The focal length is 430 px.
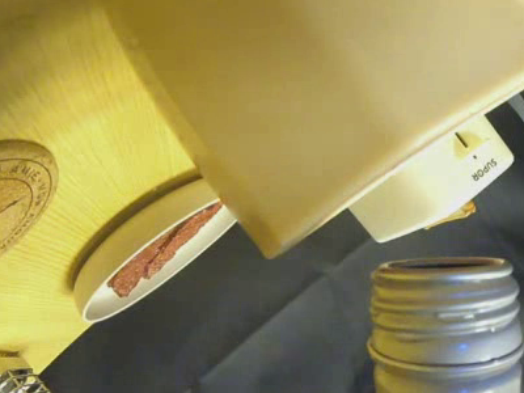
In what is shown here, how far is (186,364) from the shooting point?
23.68 inches

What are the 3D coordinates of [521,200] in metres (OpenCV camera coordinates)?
(0.556, -0.001, 0.809)

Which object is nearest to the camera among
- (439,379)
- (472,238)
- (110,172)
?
(439,379)

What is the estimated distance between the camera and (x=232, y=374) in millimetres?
609

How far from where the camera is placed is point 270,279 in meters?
0.658

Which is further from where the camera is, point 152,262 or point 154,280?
point 154,280

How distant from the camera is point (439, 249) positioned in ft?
2.405

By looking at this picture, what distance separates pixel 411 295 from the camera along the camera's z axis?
68mm

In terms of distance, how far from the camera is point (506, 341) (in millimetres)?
63

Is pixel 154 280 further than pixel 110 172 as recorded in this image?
Yes

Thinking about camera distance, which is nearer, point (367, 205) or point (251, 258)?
point (367, 205)

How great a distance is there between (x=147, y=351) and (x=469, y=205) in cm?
50.4

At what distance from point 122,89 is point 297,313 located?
1.847 feet

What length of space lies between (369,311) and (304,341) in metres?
0.126

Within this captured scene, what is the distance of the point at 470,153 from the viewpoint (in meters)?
0.338

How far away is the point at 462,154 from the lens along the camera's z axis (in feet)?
1.111

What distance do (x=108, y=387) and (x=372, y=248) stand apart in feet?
1.680

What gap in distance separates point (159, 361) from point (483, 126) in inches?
21.97

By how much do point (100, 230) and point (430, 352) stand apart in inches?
9.98

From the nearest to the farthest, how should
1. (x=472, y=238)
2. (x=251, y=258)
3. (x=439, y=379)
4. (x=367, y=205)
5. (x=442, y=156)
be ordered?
1. (x=439, y=379)
2. (x=442, y=156)
3. (x=367, y=205)
4. (x=251, y=258)
5. (x=472, y=238)

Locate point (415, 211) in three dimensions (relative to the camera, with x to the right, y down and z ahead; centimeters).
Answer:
(13.9, 1.5, 37.3)

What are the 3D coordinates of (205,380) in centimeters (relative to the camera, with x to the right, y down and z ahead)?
(-10.9, 30.1, 59.9)

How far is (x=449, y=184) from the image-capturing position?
339 mm
